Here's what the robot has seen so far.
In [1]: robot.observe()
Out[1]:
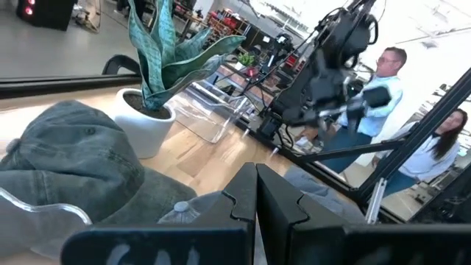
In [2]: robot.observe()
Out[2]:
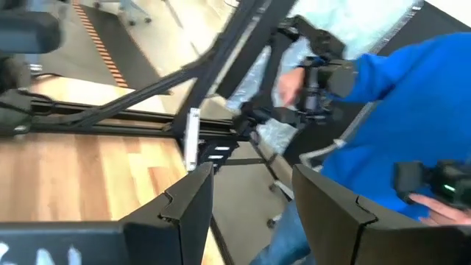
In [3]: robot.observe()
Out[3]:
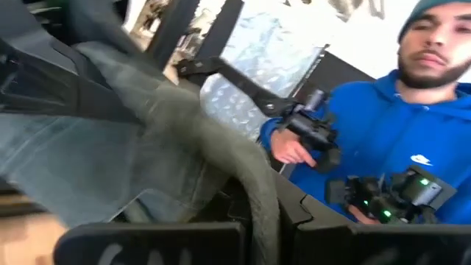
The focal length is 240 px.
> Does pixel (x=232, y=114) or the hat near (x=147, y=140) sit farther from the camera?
pixel (x=232, y=114)
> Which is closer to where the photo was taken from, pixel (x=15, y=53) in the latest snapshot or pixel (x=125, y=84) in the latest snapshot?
pixel (x=15, y=53) in the latest snapshot
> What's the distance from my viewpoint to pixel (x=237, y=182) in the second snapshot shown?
82.7 in
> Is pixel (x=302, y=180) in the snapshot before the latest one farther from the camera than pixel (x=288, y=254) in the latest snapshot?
yes
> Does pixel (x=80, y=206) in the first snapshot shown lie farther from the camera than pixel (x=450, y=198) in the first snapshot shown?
no
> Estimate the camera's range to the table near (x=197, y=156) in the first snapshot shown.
19.1 in
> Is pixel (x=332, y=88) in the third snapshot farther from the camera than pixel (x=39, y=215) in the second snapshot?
yes
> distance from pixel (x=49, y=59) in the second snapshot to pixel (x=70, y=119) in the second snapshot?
78.4 in
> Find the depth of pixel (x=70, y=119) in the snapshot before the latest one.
19.1 in
